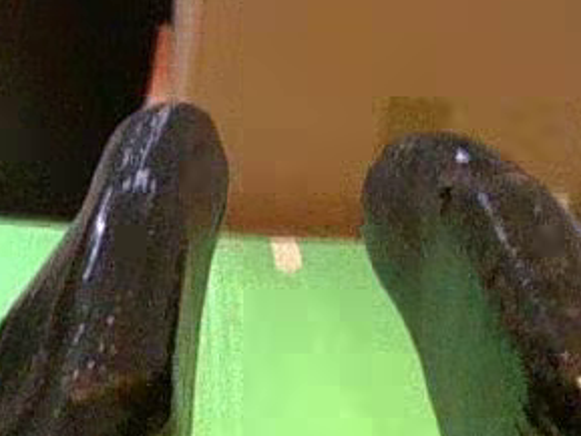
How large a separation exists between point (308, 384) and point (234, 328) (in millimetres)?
58

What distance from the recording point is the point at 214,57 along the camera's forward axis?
1.713 ft

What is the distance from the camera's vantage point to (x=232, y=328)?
502mm

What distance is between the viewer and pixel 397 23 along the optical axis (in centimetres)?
52.0

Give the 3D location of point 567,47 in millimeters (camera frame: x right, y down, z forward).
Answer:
(184, -114, 545)

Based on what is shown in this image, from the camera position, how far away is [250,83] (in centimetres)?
53.7

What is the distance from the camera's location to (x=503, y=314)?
0.228 ft

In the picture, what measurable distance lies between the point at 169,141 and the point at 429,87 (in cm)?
48.7

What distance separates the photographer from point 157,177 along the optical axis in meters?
0.08

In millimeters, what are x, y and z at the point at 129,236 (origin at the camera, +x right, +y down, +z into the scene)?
(-14, 1, 69)

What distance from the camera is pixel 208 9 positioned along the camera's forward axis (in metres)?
0.50

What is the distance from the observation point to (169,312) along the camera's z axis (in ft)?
0.21

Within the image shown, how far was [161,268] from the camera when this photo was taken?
6.7 cm

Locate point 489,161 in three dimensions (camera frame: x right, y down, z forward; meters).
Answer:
(0.020, -0.006, 0.083)

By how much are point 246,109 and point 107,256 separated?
488 millimetres

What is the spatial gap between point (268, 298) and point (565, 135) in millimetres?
244
